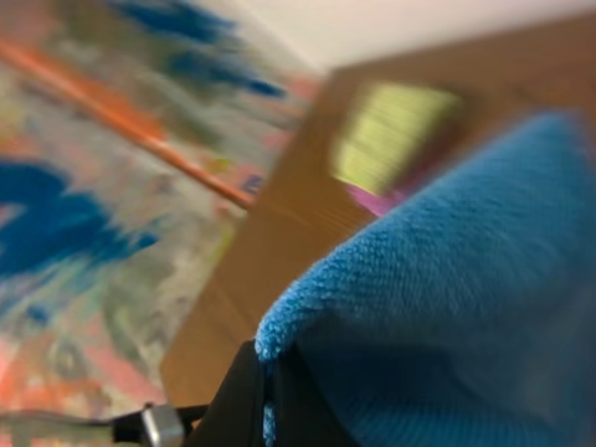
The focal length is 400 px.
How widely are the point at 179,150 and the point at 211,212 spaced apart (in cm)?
16.3

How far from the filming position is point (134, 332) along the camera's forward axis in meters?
0.947

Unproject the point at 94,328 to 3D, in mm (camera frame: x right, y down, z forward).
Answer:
(-478, 248, 908)

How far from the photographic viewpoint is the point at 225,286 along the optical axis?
819mm

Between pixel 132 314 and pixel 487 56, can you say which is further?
pixel 132 314

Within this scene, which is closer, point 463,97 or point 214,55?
point 463,97

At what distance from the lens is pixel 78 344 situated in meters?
0.905

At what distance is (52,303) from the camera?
0.850 metres

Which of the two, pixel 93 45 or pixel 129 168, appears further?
pixel 129 168

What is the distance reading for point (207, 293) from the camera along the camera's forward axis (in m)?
0.875

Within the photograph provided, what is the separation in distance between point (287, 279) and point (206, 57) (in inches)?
20.34

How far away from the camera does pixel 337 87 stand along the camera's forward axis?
2.560ft

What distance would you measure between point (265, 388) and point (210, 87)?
87.2cm

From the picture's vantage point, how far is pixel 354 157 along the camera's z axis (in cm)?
53.0

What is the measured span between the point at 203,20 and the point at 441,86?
1.737 ft

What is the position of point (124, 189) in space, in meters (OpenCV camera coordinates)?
(-0.377, -0.074, 0.845)

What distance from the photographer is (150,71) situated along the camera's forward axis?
804 mm

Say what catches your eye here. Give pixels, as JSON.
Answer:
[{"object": "blue cloth", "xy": [477, 273]}]
